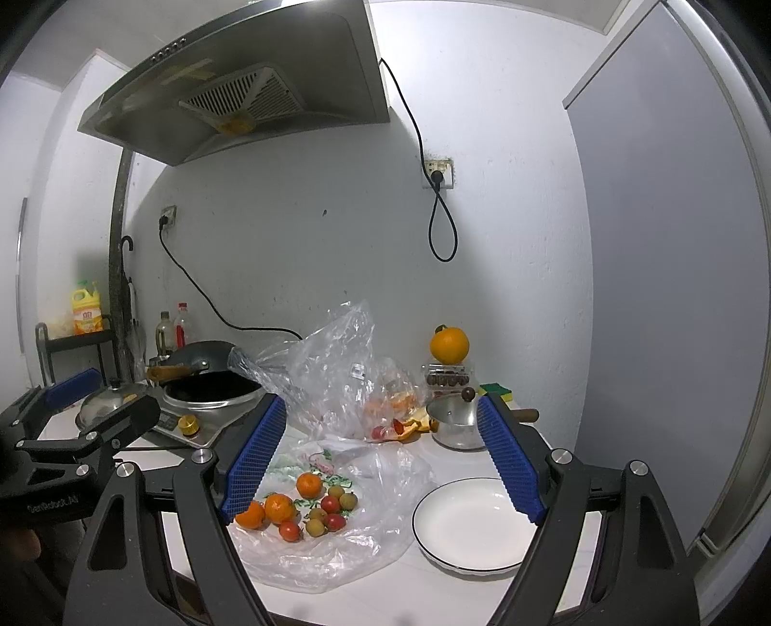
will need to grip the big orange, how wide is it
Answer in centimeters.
9.7 cm
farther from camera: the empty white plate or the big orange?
The big orange
